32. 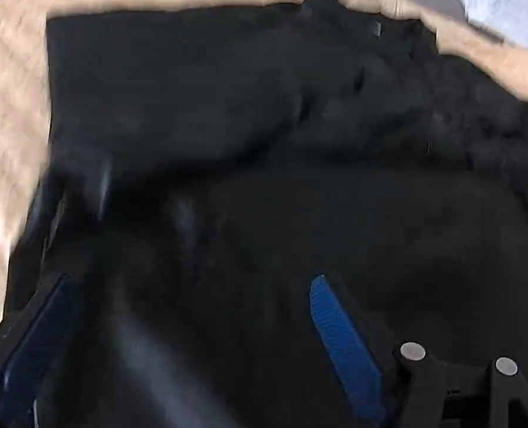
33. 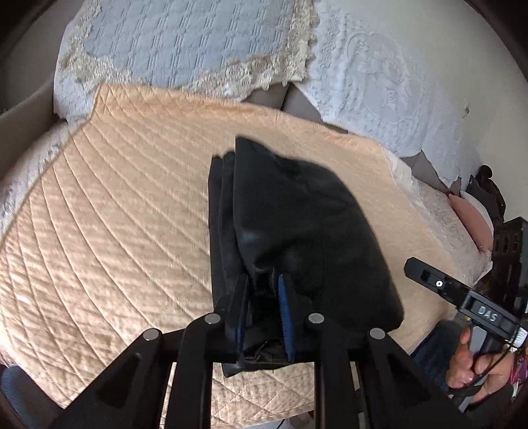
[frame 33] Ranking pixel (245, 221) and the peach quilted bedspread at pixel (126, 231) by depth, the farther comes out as the peach quilted bedspread at pixel (126, 231).
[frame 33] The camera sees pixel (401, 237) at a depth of 0.34 m.
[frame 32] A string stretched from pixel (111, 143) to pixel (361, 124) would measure 0.15 m.
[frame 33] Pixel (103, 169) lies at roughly 0.22 m from the camera.
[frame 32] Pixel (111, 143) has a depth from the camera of 0.14 m.
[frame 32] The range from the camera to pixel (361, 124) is 0.22 m.
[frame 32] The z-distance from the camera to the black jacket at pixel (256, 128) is 0.19 m.
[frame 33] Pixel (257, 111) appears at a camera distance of 0.46 m.
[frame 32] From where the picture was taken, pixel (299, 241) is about 0.16 m away.
